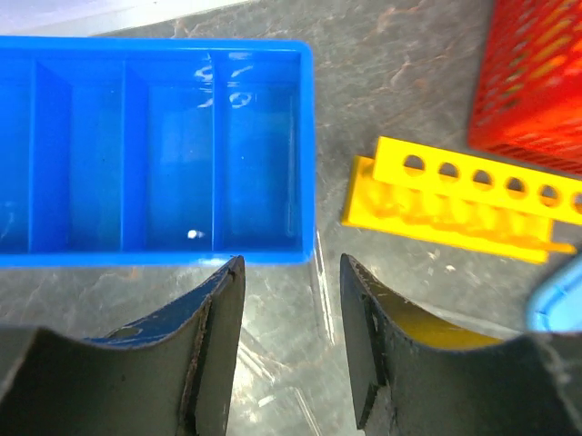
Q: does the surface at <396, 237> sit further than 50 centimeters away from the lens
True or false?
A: false
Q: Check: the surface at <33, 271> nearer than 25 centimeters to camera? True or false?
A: false
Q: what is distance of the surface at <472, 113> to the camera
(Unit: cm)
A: 40.7 centimeters
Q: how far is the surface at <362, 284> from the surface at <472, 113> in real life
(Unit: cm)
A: 37.7 centimeters
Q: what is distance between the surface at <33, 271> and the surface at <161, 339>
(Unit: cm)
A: 40.6 centimeters
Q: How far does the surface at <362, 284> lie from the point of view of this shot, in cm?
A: 10.8 centimeters
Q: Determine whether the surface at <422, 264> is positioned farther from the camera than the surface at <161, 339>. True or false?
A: true
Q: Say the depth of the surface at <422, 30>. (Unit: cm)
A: 41.2 centimeters
